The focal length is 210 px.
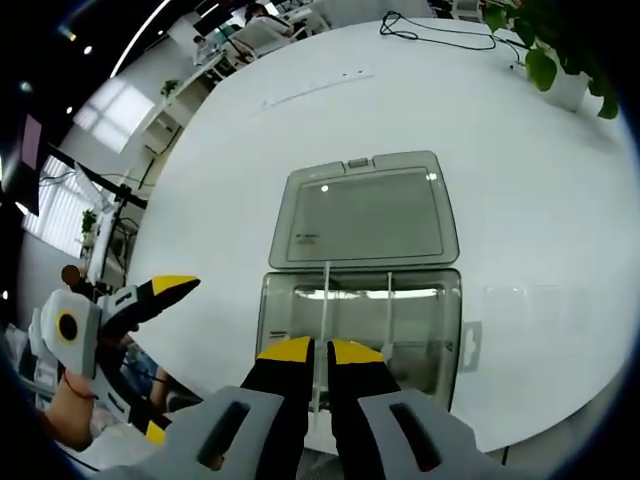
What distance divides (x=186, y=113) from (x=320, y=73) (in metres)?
3.600

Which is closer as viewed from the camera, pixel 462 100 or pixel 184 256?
pixel 462 100

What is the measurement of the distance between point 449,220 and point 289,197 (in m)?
0.162

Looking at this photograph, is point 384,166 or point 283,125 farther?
point 283,125

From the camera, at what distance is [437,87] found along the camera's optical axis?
0.774 feet

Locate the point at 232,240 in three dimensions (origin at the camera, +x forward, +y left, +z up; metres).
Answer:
(0.283, 0.125, 0.006)

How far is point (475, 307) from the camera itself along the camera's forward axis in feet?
0.474

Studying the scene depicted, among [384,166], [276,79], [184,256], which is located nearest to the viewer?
[384,166]

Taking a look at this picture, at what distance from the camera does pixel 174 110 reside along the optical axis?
238.9 cm

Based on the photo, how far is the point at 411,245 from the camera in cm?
16.1

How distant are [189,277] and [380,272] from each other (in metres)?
0.164

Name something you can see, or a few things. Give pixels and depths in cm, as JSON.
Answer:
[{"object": "box", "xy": [361, 283], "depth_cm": 19.2}]

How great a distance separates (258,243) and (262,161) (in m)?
0.147

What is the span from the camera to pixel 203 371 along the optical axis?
23.3 centimetres

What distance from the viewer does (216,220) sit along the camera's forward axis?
315 mm

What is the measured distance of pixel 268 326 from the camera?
176 millimetres

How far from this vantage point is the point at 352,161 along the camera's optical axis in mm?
207

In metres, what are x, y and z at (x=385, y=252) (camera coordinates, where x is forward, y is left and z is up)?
(0.168, -0.053, -0.006)
